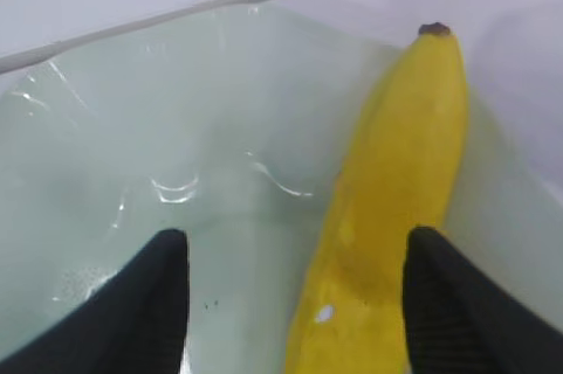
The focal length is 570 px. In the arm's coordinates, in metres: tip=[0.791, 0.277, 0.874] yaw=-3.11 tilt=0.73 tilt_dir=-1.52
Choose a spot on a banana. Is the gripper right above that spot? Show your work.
Banana: at (347, 359)
Going straight down, the gripper lands at: (298, 293)
Gap right in the image ≈ 0.014 m
Gap up in the image ≈ -0.019 m
Image right, in the arm's axes = (cos(yaw), sin(yaw)) = (cos(-3.11), sin(-3.11)) = (-1.000, -0.032)
Image up, in the arm's axes = (-sin(yaw), cos(yaw)) = (0.032, -1.000)
Move = gap right × image right + gap up × image up = 0.014 × (-1.000, -0.032) + (-0.019) × (0.032, -1.000) = (-0.015, 0.019) m
New position = tip + move = (0.791, 0.277) + (-0.015, 0.019) = (0.776, 0.296) m
Length of the move = √((-0.015)² + 0.019²) = 0.024 m
Lined up (within 0.02 m)? 0.024 ≥ 0.02, so no
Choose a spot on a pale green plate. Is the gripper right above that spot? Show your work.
Pale green plate: at (204, 124)
Going straight down, the gripper lands at: (298, 293)
Gap right in the image ≈ -0.035 m
Gap up in the image ≈ 0.059 m
Image right, in the arm's axes = (cos(yaw), sin(yaw)) = (cos(-3.11), sin(-3.11)) = (-1.000, -0.032)
Image up, in the arm's axes = (-sin(yaw), cos(yaw)) = (0.032, -1.000)
Move = gap right × image right + gap up × image up = -0.035 × (-1.000, -0.032) + 0.059 × (0.032, -1.000) = (0.037, -0.058) m
New position = tip + move = (0.791, 0.277) + (0.037, -0.058) = (0.828, 0.219) m
Length of the move = √(0.037² + (-0.058)²) = 0.069 m
Lined up (within 0.02 m)? 0.069 ≥ 0.02, so no
